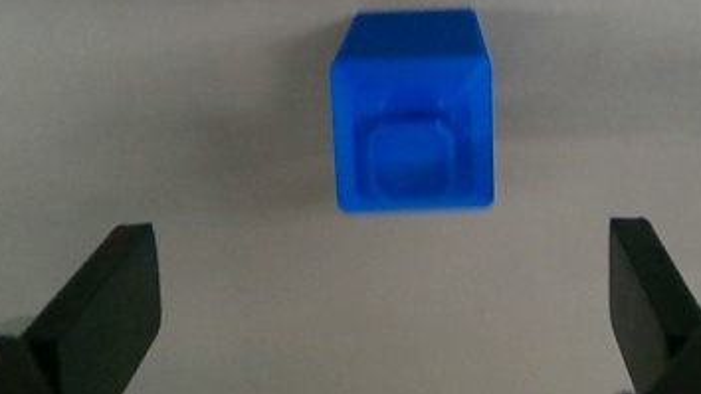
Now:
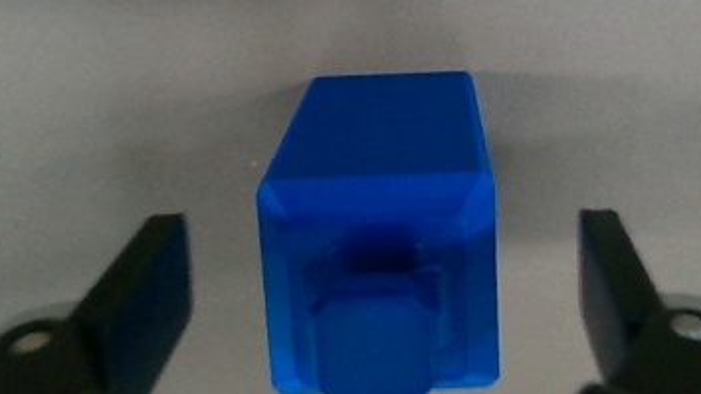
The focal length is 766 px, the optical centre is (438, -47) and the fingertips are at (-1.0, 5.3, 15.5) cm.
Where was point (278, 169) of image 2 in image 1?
[343, 55]
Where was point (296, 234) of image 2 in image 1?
[356, 97]
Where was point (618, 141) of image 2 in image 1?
[585, 61]
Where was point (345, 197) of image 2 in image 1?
[389, 72]
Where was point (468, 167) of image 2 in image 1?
[474, 52]
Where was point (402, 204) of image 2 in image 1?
[429, 74]
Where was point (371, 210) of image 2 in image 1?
[407, 80]
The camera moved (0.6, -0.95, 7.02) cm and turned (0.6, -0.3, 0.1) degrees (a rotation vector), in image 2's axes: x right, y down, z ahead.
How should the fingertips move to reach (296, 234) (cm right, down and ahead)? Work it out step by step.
In image 1: (356, 97)
Lens distortion: small
Corrected for the turn = (356, 97) rotated by (-0.6, 0.3, -0.1) degrees = (360, 105)
Parallax in y = 105 - 234 = -129 px
Pixels from centre = 105 - (-47) = 152 px
Depth = (focal length · move down - pixels from centre · move ahead) / parallax = (766 · (-0.95) - 152 · 7.02) / (-129) = (-727.7 - 1067.04) / (-129) = -1794.74 / (-129) = 13.9 cm
Right of the camera = (x - centre x) · depth / focal length = (296 - 438) · 13.9 / 766 = -2.6 cm
Down from the camera = (y - centre y) · depth / focal length = (234 - (-47)) · 13.9 / 766 = 5.1 cm
Offset = (right, down, depth) - fingertips = (-2.6, 5.1, 13.9) - (-1.0, 5.3, 15.5) = (-1.6, -0.2, -1.6) cm
Between the fingers? yes
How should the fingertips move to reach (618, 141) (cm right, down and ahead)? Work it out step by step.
In image 1: (585, 61)
Lens distortion: small
Corrected for the turn = (585, 61) rotated by (-0.6, 0.3, -0.1) degrees = (590, 69)
Parallax in y = 69 - 141 = -72 px
Pixels from centre = 69 - (-47) = 116 px
Depth = (focal length · move down - pixels from centre · move ahead) / parallax = (766 · (-0.95) - 116 · 7.02) / (-72) = (-727.7 - 814.32) / (-72) = -1542.02 / (-72) = 21.4 cm
Right of the camera = (x - centre x) · depth / focal length = (618 - 438) · 21.4 / 766 = 5.0 cm
Down from the camera = (y - centre y) · depth / focal length = (141 - (-47)) · 21.4 / 766 = 5.3 cm
Offset = (right, down, depth) - fingertips = (5.0, 5.3, 21.4) - (-1.0, 5.3, 15.5) = (6.0, 0.0, 5.9) cm
Between the fingers? no
